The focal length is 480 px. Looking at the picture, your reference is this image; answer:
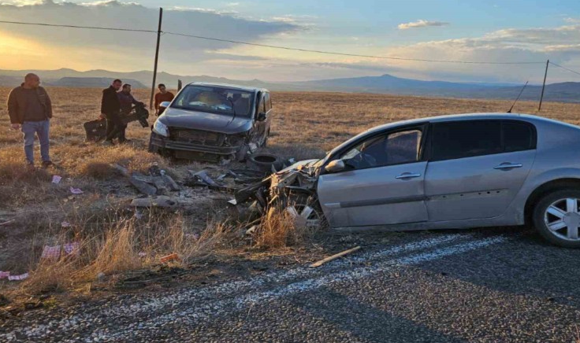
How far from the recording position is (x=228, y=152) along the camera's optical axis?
9.73 metres

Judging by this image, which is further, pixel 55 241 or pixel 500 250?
pixel 55 241

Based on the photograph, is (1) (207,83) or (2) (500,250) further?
(1) (207,83)

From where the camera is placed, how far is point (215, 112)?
10.8 meters

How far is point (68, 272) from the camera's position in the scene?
12.9ft

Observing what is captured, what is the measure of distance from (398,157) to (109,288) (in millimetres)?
3233

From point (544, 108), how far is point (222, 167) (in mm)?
54676

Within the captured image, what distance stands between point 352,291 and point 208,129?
673 cm

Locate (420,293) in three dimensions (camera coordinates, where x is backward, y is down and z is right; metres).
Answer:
(-3.63, 0.93, 0.99)

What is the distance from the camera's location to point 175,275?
3.98 metres

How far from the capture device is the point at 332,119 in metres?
27.6

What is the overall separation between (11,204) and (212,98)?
17.5 feet

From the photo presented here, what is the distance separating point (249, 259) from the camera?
4502 millimetres

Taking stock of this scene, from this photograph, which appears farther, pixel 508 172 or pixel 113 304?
pixel 508 172

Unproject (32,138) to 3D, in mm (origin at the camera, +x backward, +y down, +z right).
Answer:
(-9077, -620, -4875)

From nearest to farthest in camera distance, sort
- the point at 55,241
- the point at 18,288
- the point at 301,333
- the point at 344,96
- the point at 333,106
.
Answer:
the point at 301,333
the point at 18,288
the point at 55,241
the point at 333,106
the point at 344,96

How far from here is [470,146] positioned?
16.7ft

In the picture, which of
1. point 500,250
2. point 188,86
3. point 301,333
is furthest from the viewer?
point 188,86

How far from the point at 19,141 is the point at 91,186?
746 cm

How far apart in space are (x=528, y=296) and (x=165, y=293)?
273 cm

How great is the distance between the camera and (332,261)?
4375 millimetres

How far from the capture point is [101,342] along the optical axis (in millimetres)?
2833

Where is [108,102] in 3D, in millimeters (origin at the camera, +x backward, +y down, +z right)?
(-12056, -1738, -4577)
